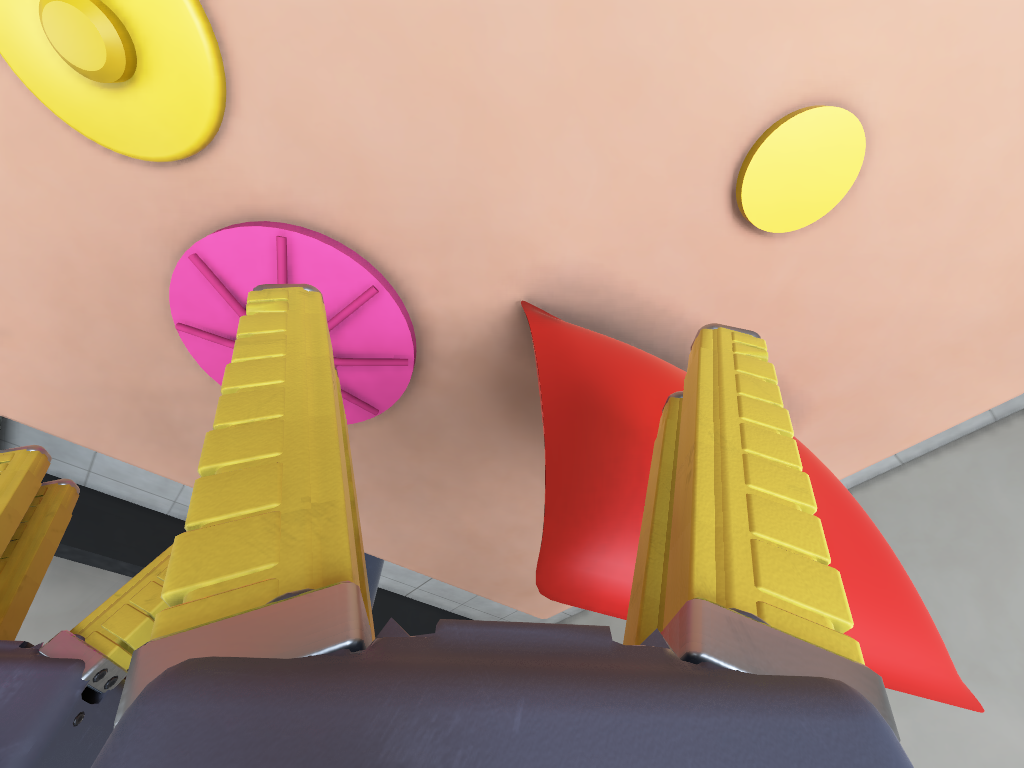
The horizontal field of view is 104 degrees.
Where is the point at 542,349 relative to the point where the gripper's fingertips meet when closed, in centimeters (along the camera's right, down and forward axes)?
(2.0, -1.2, 11.0)

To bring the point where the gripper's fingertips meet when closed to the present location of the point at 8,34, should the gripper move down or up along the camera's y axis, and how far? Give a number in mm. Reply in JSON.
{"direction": "up", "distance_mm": 169}

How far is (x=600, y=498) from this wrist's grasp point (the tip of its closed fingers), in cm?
7.0

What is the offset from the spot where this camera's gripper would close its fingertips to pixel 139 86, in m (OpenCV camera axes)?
(-0.202, -0.152, 0.073)

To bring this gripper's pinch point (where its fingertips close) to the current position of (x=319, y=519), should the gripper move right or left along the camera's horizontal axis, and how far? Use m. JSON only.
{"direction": "left", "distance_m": 0.031}

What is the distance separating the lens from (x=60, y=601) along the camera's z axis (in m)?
1.527

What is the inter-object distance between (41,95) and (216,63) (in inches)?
3.99

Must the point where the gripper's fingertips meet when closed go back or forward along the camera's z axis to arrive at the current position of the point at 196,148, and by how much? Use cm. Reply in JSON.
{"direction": "forward", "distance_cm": 9.3}

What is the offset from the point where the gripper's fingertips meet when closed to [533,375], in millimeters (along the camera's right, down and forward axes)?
(19, 2, 206)

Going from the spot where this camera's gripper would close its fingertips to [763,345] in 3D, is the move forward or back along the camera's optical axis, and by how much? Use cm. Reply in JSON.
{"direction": "back", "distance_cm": 2.1}

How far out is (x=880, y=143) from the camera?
24.6 centimetres

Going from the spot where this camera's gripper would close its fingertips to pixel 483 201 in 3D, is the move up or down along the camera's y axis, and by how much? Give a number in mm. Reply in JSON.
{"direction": "up", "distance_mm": 110}

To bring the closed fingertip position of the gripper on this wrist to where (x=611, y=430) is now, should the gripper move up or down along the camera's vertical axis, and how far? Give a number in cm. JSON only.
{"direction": "down", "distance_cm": 3.2}

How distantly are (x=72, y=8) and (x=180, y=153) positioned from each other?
0.212ft

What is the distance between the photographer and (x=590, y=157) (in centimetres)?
24.9

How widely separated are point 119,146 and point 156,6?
3.19 inches

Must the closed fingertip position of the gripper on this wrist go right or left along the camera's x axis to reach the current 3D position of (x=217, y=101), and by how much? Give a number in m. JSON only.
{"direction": "left", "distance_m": 0.164}

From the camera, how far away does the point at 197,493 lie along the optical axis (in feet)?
0.214

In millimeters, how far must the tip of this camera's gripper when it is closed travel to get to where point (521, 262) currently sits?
163

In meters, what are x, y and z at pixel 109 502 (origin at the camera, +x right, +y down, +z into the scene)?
(-1.650, 0.486, 1.655)
